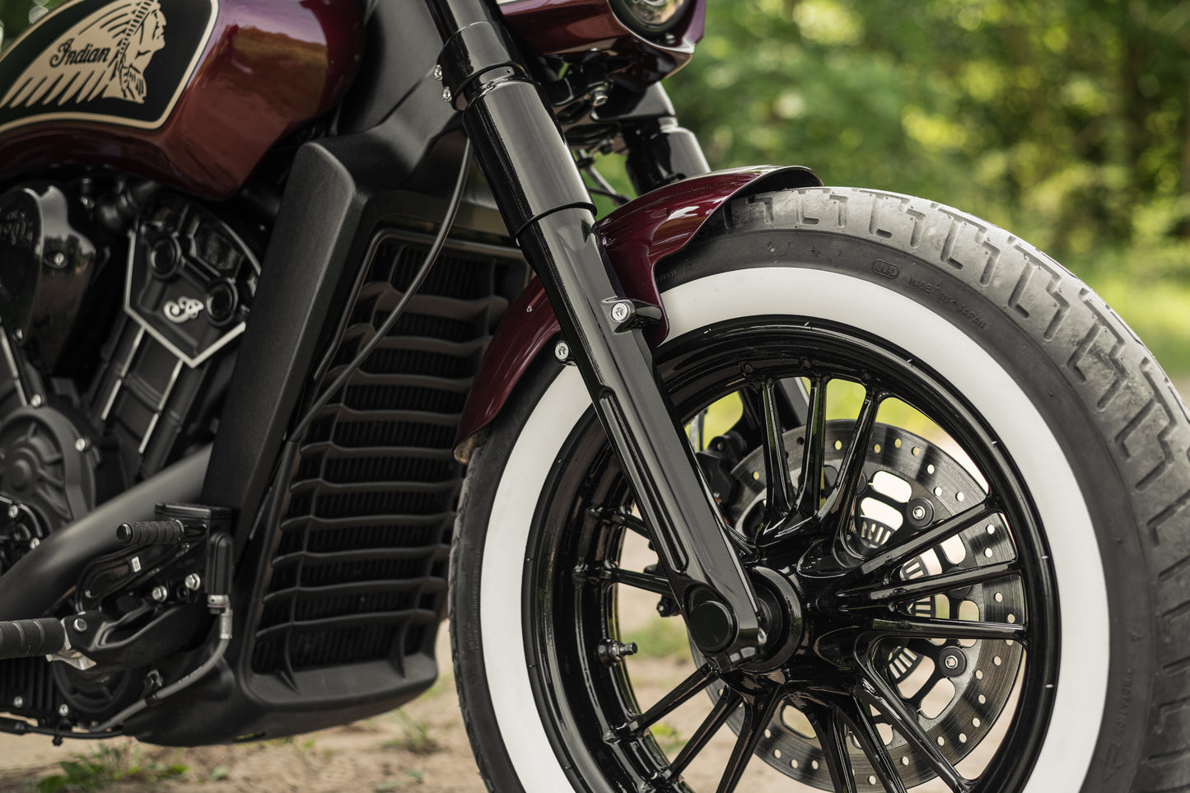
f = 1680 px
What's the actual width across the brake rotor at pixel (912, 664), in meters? 0.277 m
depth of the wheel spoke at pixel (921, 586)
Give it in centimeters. 122.7 cm
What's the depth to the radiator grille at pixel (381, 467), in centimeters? 156.0 cm
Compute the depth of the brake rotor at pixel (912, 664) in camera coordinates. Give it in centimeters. 130.8 cm
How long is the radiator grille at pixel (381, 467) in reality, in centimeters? 40.6 cm
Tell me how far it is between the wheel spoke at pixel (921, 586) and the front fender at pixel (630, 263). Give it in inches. 12.9 in
